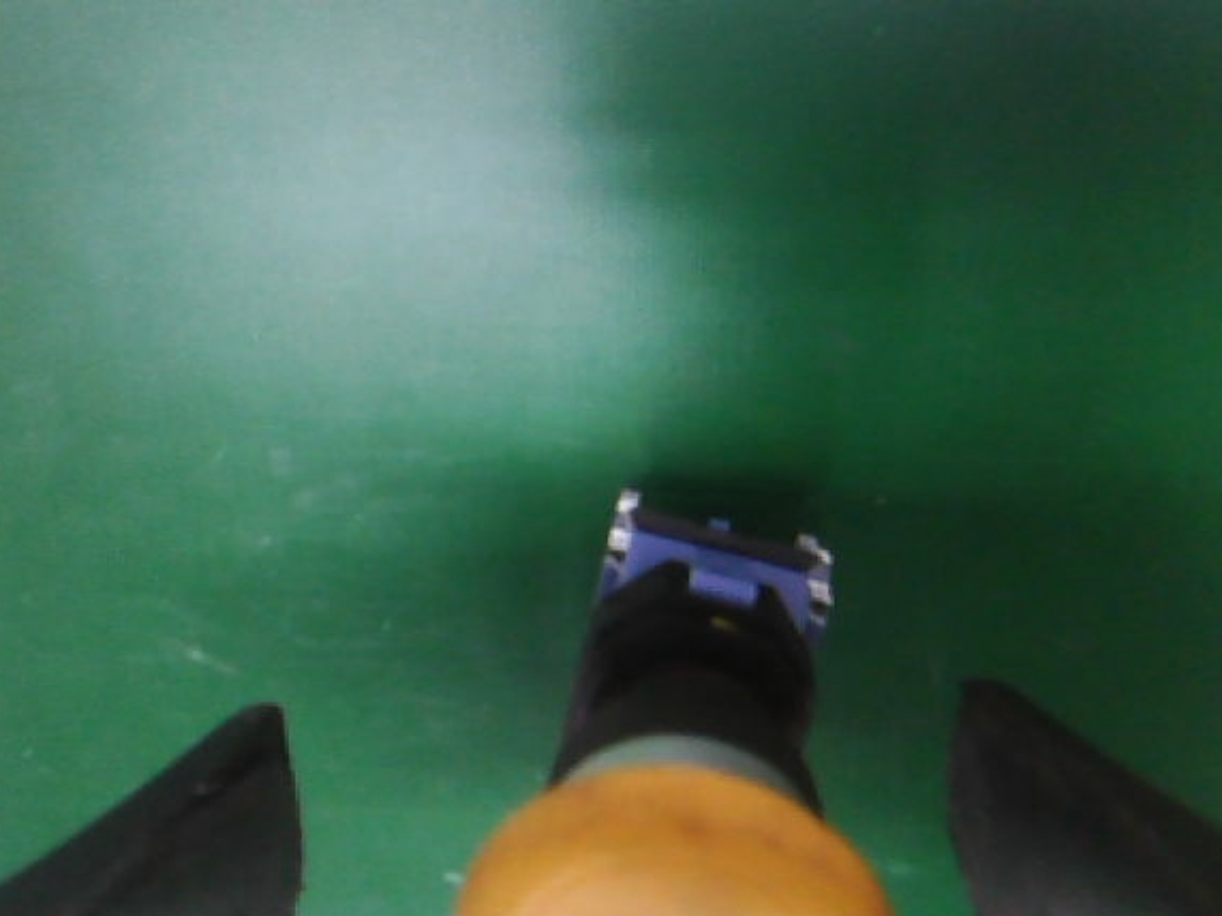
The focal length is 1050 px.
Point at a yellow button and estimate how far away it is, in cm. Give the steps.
Pixel: (651, 897)
Endpoints: (463, 896), (884, 896)
Apparent size = 884 - 463 = 421 px
True size ≈ 3.7 cm
Depth = focal length × true size / apparent size = 1050 × 3.7 / 421 = 9.2 cm
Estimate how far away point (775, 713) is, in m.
0.120
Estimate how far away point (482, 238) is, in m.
0.147
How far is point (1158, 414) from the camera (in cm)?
14.5
